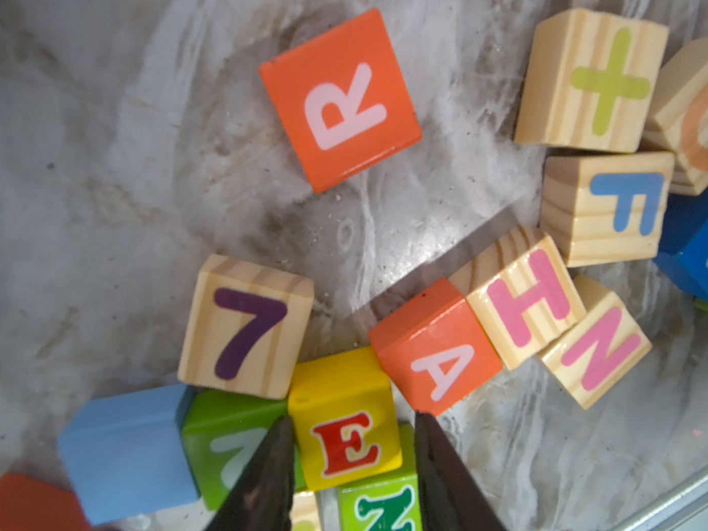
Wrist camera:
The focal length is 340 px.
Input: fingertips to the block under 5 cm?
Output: Yes.
